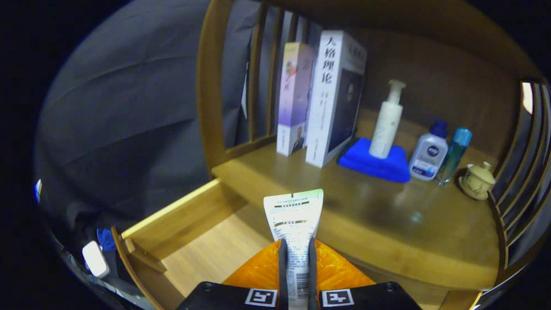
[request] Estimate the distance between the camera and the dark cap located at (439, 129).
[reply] Around 8.7 inches.
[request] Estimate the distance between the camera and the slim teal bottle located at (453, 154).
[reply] Around 8.5 inches.
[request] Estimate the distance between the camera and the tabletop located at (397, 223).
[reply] Around 7.2 inches.
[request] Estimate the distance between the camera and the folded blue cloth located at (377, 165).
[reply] Around 11.1 inches.
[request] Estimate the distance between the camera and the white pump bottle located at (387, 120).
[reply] Around 11.4 inches.
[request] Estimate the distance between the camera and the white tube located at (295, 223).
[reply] Around 5.6 inches.
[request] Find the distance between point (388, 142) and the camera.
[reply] Around 12.0 inches.
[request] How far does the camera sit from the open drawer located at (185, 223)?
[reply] Around 10.2 inches.
